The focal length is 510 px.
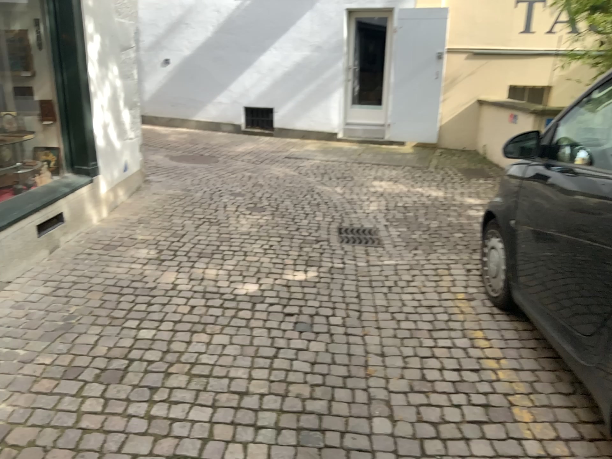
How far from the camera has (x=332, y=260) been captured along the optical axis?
12.8ft

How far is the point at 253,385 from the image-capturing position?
2350mm

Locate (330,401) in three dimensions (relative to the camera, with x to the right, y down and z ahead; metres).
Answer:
(0.13, 0.76, 2.27)

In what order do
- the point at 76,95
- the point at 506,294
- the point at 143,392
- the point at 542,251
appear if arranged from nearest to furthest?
the point at 143,392
the point at 542,251
the point at 506,294
the point at 76,95

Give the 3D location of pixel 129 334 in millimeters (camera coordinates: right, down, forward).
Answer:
(-905, 553, 2691)

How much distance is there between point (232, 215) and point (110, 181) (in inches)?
47.2

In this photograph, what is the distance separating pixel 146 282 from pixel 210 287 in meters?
0.42

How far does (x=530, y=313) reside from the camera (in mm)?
2717

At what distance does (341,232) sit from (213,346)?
2.19 m

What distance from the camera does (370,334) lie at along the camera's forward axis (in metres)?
2.84

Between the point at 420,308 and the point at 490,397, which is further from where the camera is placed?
the point at 420,308

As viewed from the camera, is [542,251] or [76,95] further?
[76,95]

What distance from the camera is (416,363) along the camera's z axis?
2.57m

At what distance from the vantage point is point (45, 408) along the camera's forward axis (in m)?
2.10

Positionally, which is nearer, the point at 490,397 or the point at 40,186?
the point at 490,397

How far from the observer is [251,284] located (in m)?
3.39

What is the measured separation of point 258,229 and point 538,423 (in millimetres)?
2865

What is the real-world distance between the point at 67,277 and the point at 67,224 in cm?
77

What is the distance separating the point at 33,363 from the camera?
2395 mm

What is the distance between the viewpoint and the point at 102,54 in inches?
178

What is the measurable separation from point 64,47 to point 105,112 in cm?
63

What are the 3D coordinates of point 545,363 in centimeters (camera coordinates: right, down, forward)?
(121, 66, 253)

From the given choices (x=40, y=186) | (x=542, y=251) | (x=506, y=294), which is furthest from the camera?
(x=40, y=186)
